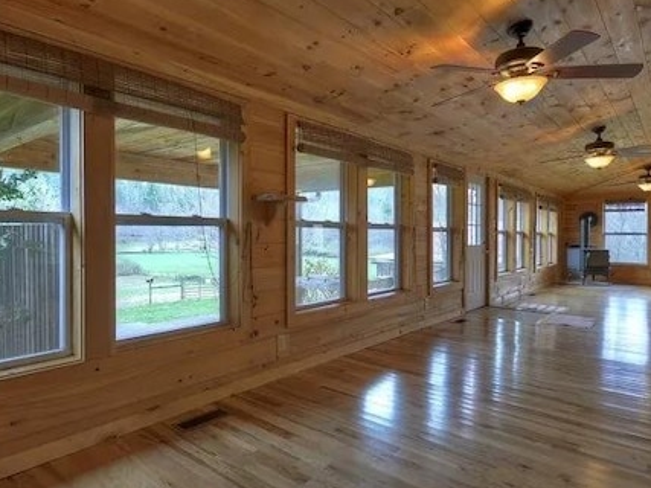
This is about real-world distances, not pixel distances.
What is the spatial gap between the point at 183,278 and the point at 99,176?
0.88 meters

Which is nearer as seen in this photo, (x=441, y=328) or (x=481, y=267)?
(x=441, y=328)

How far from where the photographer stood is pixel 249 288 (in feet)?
11.0

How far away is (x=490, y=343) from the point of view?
4.78m

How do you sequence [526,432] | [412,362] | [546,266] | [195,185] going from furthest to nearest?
[546,266]
[412,362]
[195,185]
[526,432]

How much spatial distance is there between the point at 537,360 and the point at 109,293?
3.51 meters

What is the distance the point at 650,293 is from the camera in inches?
347

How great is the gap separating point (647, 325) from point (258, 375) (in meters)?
4.95

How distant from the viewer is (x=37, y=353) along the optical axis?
93.3 inches

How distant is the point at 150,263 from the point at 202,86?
118 centimetres

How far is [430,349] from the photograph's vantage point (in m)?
4.53

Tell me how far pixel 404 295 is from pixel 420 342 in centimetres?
58

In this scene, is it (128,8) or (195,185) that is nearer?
(128,8)

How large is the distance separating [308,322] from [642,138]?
5.53 metres

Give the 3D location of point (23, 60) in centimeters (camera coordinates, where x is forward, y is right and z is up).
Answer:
(218, -144, 87)

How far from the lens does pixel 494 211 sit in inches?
287

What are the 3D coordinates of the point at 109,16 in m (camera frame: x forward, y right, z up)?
(2.23, -1.05, 1.10)

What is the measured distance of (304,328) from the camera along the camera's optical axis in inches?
153

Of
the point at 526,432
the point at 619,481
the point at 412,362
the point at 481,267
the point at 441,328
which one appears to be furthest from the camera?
the point at 481,267

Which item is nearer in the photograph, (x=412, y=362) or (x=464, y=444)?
(x=464, y=444)

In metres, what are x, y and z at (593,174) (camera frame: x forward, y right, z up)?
(8.95, 5.07, 1.32)

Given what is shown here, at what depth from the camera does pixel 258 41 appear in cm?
268

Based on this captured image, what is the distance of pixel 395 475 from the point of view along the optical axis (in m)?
2.19
